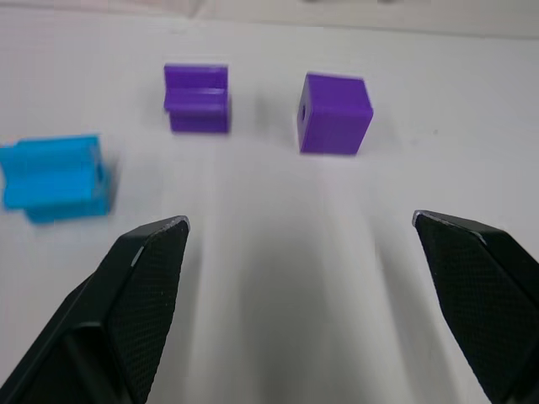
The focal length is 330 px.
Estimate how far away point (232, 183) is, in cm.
16.4
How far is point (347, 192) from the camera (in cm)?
16.9
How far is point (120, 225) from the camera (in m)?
0.140
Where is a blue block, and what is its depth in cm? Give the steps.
Location: (58, 178)
Edge pixels: (53, 138), (59, 220)
Size in the image = √((59 − 53)² + (220 − 138)²) = 82 px
Real size ≈ 3.3 cm
Distance from the camera = focal length × real size ÷ size in the image = 330 × 3.3 ÷ 82 = 13.3 cm
